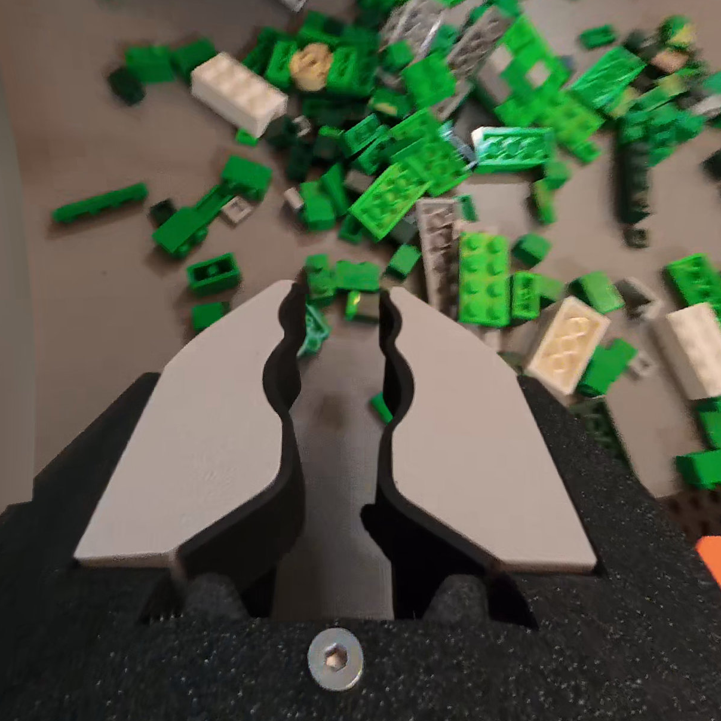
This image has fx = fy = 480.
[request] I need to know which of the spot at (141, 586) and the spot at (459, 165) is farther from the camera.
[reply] It would be the spot at (459, 165).
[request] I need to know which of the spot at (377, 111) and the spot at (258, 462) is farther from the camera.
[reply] It would be the spot at (377, 111).
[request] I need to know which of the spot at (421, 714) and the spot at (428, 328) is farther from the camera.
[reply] It would be the spot at (428, 328).
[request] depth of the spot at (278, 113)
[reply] Looks like 178 mm.
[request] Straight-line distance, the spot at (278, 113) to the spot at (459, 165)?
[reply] Best guess: 73 mm.
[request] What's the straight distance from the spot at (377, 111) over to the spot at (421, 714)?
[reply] Approximately 190 mm.
